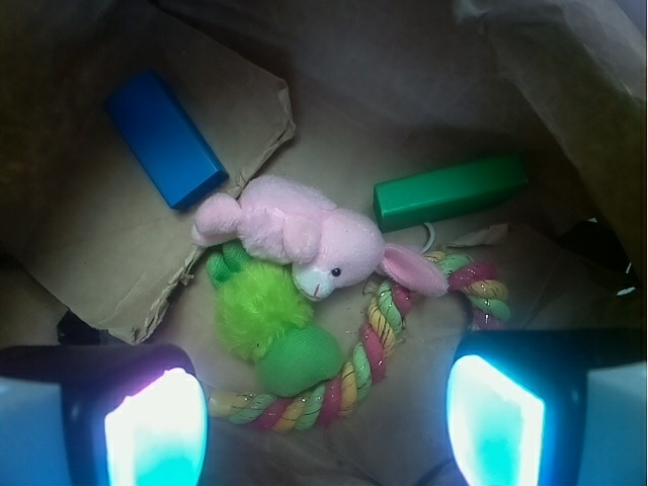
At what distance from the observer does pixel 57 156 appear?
15.7cm

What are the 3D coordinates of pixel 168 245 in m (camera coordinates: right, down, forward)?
(-0.066, -0.001, 0.157)

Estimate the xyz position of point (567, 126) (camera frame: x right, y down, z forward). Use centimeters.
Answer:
(7.7, -3.6, 9.2)

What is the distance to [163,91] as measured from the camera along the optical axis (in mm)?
146

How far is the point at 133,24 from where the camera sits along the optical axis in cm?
15.1

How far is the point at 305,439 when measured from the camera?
163mm

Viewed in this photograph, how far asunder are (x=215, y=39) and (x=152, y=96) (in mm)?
40

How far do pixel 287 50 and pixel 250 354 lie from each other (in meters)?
0.135

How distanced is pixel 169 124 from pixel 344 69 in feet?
0.267

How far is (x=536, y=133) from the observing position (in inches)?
4.85

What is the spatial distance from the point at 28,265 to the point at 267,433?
5.78 inches

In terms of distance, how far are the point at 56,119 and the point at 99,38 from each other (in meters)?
0.044

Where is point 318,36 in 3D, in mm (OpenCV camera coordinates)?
(4, -89, 137)

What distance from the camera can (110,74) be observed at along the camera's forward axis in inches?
6.16

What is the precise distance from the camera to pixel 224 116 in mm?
155

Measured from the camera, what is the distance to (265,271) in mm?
137

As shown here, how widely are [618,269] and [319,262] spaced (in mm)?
126

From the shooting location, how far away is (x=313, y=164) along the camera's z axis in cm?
16.0
